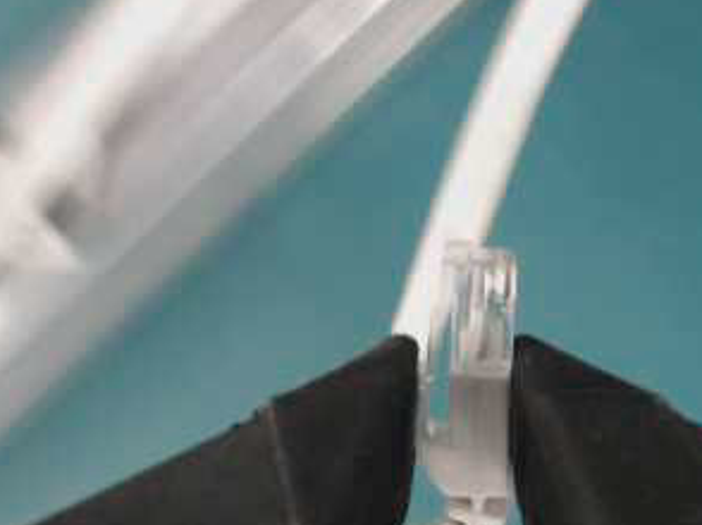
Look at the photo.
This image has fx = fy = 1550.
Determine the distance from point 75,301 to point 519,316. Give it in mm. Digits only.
73
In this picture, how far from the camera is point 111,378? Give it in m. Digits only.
0.258
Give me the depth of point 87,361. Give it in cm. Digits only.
25.9
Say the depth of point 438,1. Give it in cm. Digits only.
25.3
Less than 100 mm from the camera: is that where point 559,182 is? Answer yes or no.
no
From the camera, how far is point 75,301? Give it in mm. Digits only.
257
